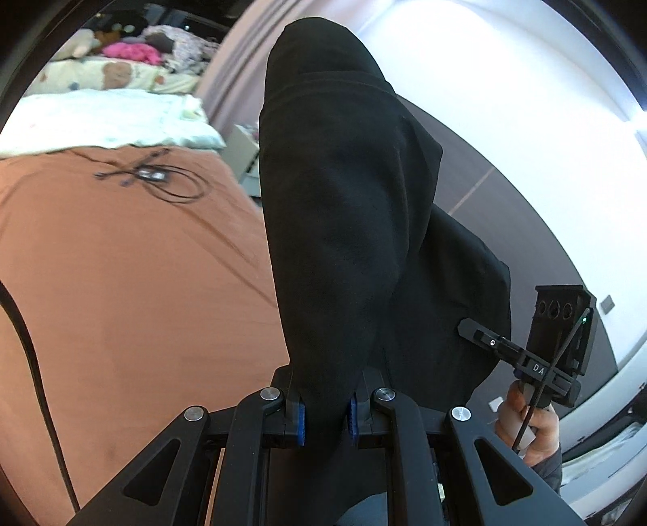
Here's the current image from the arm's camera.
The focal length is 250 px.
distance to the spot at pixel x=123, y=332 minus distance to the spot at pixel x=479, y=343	9 centimeters
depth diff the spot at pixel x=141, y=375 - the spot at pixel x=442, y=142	-77 centimeters
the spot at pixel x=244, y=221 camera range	61 centimeters
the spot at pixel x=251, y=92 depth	113 centimeters
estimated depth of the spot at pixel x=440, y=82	98 centimeters
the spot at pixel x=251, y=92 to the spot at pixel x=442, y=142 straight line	112 centimeters
